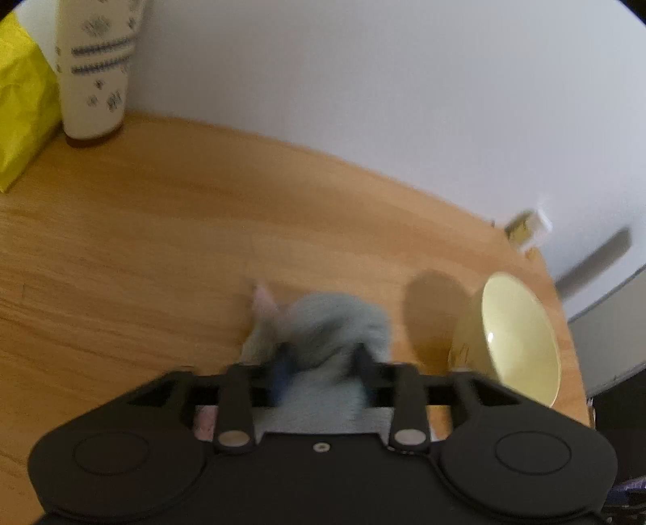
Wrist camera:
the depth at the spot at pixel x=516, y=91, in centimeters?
The camera is 24cm from the spot at pixel x=516, y=91.
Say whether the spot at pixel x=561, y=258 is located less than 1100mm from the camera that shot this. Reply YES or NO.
YES
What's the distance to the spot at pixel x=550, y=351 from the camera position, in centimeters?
The camera is 21cm from the spot at pixel x=550, y=351.
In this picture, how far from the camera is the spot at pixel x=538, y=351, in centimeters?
Around 22cm.
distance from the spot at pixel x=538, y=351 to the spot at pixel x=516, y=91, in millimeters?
That's roughly 279mm.
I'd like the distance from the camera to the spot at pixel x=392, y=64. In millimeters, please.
236mm, roughly.
